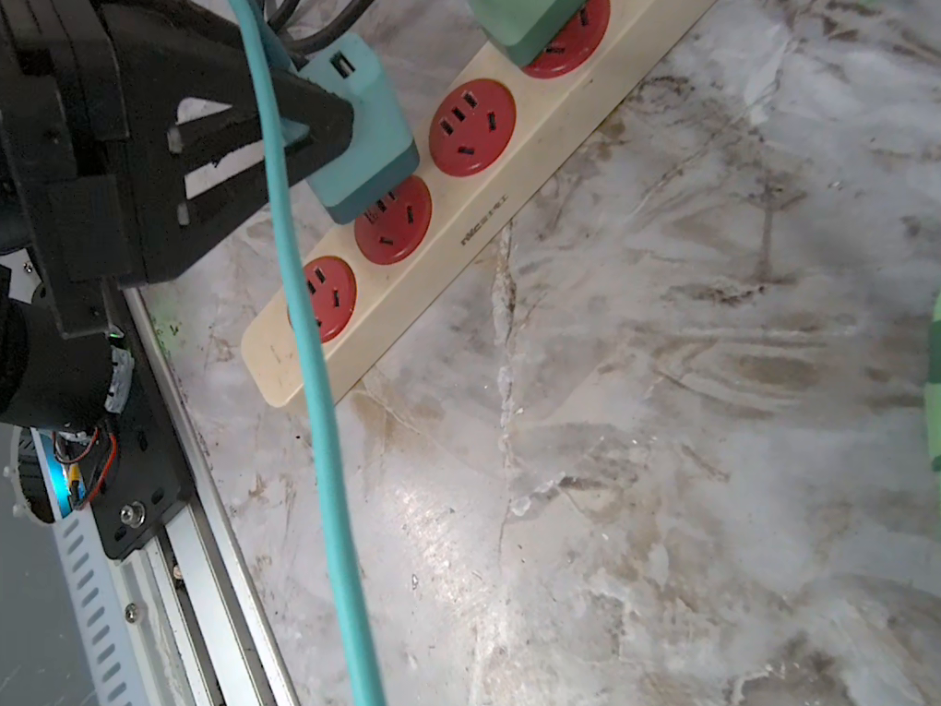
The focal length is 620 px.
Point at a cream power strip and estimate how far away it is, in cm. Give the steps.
Position in the image: (517, 117)
Opposite edges: (461, 72), (560, 165)
Span in pixels = √((560 - 461)² + (165 - 72)²) = 136 px
Real span ≈ 5.2 cm
Depth = focal length × real span / span in pixels = 620 × 5.2 / 136 = 23.7 cm
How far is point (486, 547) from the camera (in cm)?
25.0
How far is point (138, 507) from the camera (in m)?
0.341
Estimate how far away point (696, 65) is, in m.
0.232
